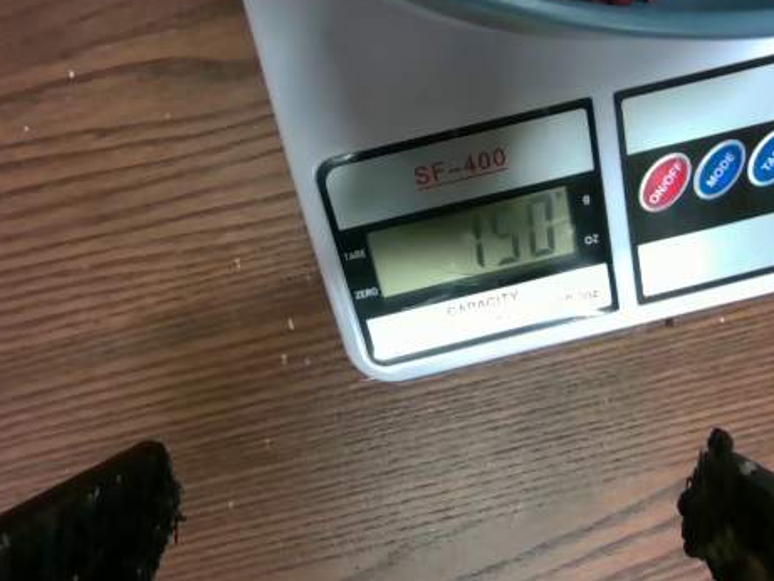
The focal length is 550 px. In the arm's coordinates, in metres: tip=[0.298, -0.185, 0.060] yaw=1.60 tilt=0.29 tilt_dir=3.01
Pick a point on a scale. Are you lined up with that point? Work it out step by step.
Scale: at (484, 247)
Going straight down, the gripper lands at: (429, 372)
Gap right in the picture ≈ 0.013 m
Gap up in the picture ≈ 0.035 m
Picture right, in the arm's axes = (cos(yaw), sin(yaw)) = (cos(1.60), sin(1.60)) = (-0.029, 1.000)
Picture up, in the arm's axes = (-sin(yaw), cos(yaw)) = (-1.000, -0.029)
Move = gap right · picture right + gap up · picture up = 0.013 · (-0.029, 1.000) + 0.035 · (-1.000, -0.029) = (-0.035, 0.012) m
New position = tip + move = (0.298, -0.185) + (-0.035, 0.012) = (0.263, -0.173) m
Distance to move = √((-0.035)² + 0.012²) = 0.037 m
Lined up (within 0.02 m)? 0.037 ≥ 0.02, so no
